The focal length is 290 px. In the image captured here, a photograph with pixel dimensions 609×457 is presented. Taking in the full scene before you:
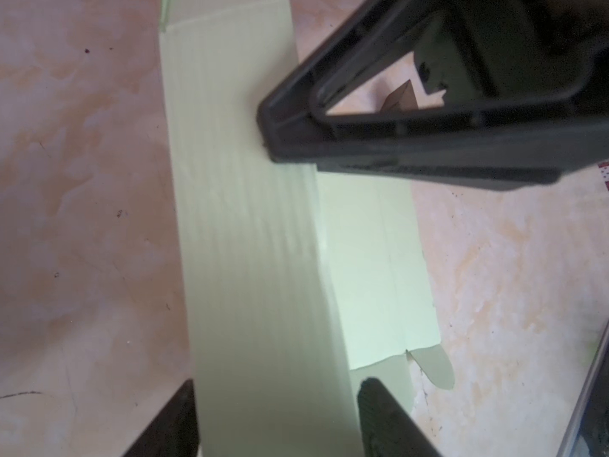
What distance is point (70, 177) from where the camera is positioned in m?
0.146

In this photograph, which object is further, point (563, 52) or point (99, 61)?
point (99, 61)

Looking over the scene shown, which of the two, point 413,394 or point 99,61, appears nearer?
point 99,61

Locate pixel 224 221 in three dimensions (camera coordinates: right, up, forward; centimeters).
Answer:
(-2.1, 0.2, 7.5)

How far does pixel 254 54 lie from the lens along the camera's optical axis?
8.1 cm

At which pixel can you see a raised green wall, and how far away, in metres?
(251, 246), 0.075 metres

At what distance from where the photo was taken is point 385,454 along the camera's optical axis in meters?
0.072

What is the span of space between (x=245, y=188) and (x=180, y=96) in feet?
0.102

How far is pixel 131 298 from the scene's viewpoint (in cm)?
15.2

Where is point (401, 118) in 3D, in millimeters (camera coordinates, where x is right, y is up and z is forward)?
(22, 24, 69)

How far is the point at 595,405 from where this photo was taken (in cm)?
38.0

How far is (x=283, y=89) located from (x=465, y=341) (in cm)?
29.6

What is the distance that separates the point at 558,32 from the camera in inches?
2.59

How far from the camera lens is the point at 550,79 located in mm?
65

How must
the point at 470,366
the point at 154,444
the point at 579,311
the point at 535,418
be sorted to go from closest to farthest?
the point at 154,444, the point at 470,366, the point at 535,418, the point at 579,311

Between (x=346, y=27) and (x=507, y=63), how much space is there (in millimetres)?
40

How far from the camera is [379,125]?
0.070m
